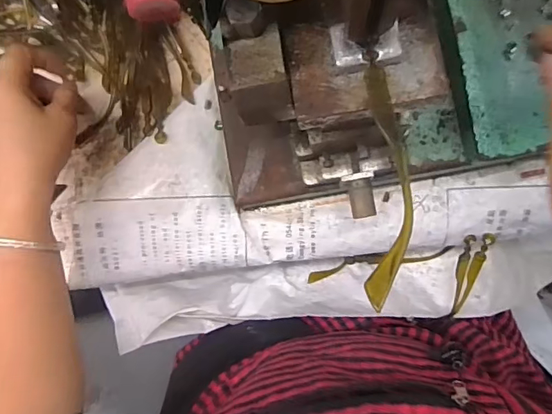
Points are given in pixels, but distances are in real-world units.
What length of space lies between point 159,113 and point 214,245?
0.142m

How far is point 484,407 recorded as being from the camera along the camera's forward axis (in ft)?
1.017

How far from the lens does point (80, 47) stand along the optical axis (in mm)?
466

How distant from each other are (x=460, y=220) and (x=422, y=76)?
229 millimetres

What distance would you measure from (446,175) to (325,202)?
0.116m

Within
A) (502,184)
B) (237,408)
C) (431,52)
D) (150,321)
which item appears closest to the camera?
(431,52)

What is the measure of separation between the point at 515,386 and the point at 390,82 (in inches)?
16.27

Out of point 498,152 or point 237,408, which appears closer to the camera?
point 237,408

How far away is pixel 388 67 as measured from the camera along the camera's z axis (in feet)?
0.800

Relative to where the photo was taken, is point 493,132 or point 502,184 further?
point 502,184

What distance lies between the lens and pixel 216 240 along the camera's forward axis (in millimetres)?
438

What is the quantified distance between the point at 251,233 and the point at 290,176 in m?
0.073

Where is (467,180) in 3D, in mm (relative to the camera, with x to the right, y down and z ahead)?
(179, -24, 431)

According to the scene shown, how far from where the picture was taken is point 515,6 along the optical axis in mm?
380

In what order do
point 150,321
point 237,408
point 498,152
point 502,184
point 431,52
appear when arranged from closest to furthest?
point 431,52
point 237,408
point 498,152
point 502,184
point 150,321

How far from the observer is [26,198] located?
356mm

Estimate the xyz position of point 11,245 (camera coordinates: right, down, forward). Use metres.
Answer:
(-0.195, 0.028, 0.347)

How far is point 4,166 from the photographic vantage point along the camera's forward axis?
0.350 m

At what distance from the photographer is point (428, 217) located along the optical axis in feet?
1.425

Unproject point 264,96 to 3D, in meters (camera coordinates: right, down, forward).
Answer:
(-0.006, -0.059, 0.250)

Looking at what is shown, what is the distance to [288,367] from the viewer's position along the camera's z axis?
354 millimetres

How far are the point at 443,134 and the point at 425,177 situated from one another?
0.060m

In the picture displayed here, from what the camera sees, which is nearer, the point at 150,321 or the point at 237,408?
the point at 237,408
